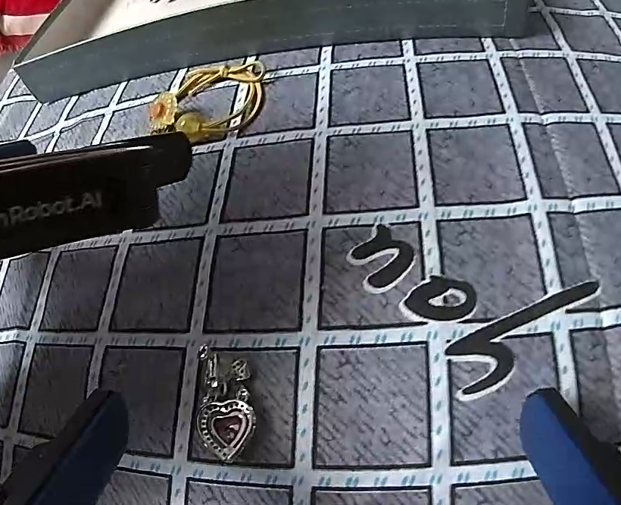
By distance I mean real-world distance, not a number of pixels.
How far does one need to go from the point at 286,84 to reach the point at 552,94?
120 millimetres

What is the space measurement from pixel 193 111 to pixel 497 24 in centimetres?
15.2

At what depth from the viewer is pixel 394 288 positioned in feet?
0.48

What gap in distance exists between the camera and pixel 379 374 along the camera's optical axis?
13.5cm

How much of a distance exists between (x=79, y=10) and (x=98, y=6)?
22 mm

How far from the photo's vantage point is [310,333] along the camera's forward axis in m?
0.15

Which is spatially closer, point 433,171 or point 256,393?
point 256,393

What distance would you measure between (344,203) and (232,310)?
0.06 metres

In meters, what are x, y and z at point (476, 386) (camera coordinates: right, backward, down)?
(0.048, -0.126, 0.039)

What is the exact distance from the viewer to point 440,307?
141 millimetres

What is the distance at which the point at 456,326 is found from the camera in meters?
0.14

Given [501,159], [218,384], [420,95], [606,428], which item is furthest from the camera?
[420,95]

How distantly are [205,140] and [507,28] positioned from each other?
15.3 cm

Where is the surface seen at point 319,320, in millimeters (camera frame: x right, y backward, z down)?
(3, -147, 21)

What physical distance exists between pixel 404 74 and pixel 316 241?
9.2 cm

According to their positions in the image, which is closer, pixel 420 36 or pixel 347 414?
pixel 347 414

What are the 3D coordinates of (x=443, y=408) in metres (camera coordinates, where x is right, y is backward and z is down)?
(0.038, -0.125, 0.045)

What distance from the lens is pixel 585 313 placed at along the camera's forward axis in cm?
12.8

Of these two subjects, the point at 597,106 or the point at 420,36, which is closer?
the point at 597,106

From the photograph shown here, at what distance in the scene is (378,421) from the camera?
128 millimetres

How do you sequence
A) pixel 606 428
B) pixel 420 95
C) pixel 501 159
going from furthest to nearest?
pixel 420 95
pixel 501 159
pixel 606 428

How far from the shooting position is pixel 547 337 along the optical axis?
0.419 ft

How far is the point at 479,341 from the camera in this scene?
5.22 inches
